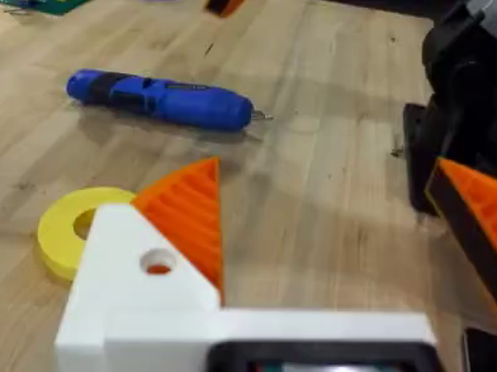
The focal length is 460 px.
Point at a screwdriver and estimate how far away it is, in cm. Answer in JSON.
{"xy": [197, 105], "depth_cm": 48.4}
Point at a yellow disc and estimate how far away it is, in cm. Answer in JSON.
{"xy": [61, 244], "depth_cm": 34.1}
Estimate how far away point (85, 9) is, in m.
0.773
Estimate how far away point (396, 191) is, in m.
0.447
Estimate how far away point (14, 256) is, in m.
0.348
